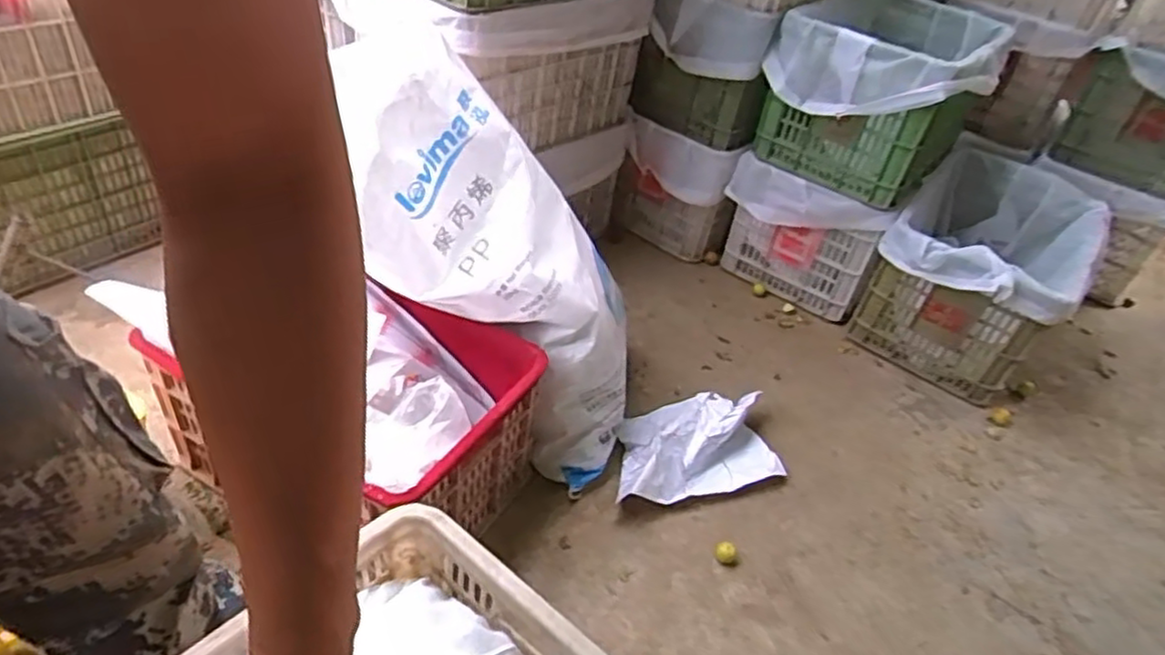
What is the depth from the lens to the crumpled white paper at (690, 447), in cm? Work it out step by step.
Edges: (616, 501), (777, 454)
Physical span across the view: about 31.7 cm
Span in the image = sqrt((777 - 616)^2 + (501 - 454)^2) = 168 px
Focal length: about 720 px
Depth = focal length * physical span / span in the image = 720 * 31.7 / 168 = 135.9 cm
